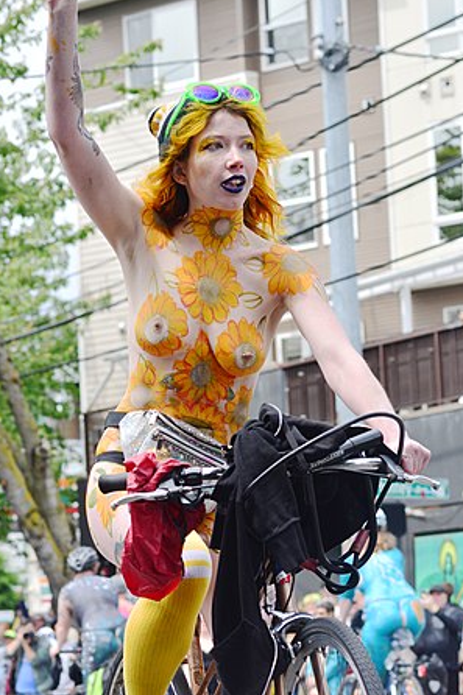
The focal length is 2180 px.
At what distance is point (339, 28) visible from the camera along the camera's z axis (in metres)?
22.8

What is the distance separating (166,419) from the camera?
17.8 feet

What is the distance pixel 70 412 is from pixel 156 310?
42276 mm

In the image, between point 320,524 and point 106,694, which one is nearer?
point 320,524

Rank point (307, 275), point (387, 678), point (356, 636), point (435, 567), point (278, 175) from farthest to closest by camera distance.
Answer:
point (278, 175), point (435, 567), point (387, 678), point (307, 275), point (356, 636)

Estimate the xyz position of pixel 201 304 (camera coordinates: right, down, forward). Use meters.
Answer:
(-0.08, -0.11, 5.58)

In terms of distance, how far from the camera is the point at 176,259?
5.65 metres

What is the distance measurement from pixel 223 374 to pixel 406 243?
32.6 meters

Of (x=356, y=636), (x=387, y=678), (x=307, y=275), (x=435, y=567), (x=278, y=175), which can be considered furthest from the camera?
(x=278, y=175)

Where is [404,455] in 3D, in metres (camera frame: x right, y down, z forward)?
(0.38, 0.24, 4.84)

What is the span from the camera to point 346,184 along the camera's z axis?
895 inches

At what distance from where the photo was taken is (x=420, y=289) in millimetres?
37300

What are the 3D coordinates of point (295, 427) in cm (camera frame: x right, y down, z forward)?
(15, 18, 496)

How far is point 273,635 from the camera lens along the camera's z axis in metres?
5.06

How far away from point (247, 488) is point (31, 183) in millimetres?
26688

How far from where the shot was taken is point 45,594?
2997 inches

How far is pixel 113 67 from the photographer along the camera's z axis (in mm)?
31856

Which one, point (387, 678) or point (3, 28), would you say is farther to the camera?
point (3, 28)

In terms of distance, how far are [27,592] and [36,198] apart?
45.1 meters

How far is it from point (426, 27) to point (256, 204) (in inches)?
1288

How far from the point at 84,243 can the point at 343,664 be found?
138 ft

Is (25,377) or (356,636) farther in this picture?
(25,377)

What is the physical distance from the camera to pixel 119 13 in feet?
145
